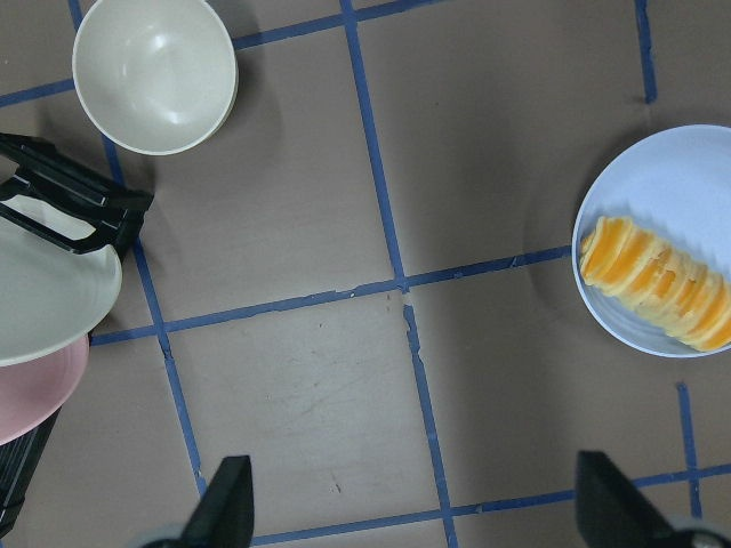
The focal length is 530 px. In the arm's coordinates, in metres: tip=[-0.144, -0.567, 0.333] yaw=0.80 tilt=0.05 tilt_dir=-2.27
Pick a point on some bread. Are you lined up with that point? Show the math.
Bread: at (635, 267)
Spot straight below the gripper: (403, 294)
Offset right in the image ≈ 0.191 m
Offset up in the image ≈ 0.028 m
Image right, in the arm's axes = (cos(yaw), sin(yaw)) = (cos(0.80), sin(0.80)) = (0.697, 0.717)
Image up, in the arm's axes = (-sin(yaw), cos(yaw)) = (-0.717, 0.697)
Move = offset right · image right + offset up · image up = 0.191 · (0.697, 0.717) + 0.028 · (-0.717, 0.697) = (0.113, 0.156) m
Target = tip + move = (-0.144, -0.567) + (0.113, 0.156) = (-0.031, -0.411) m
Length of the move = √(0.113² + 0.156²) = 0.193 m
Lined up (within 0.02 m)? 0.193 ≥ 0.02, so no
